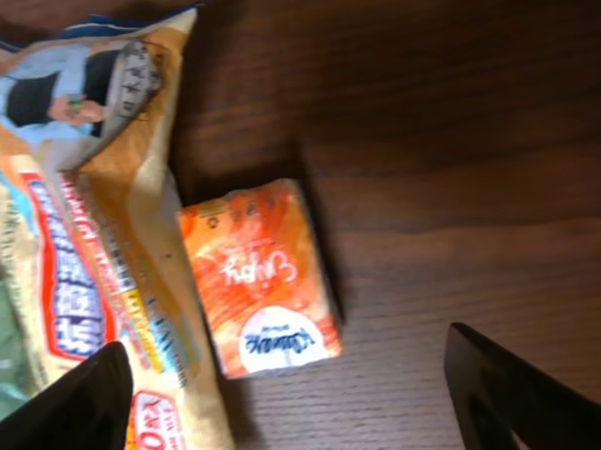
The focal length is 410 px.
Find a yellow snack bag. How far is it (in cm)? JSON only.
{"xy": [65, 97], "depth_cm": 13.9}
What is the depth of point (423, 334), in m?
0.180
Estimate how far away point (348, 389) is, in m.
0.188
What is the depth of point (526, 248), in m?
0.171
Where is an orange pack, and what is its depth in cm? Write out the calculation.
Position in the image: (249, 243)
Opposite edges: (235, 191), (285, 366)
Size in the image = √((285 - 235)² + (366 - 191)²) = 182 px
True size ≈ 7.4 cm
Depth = focal length × true size / size in the image = 410 × 7.4 / 182 = 16.7 cm
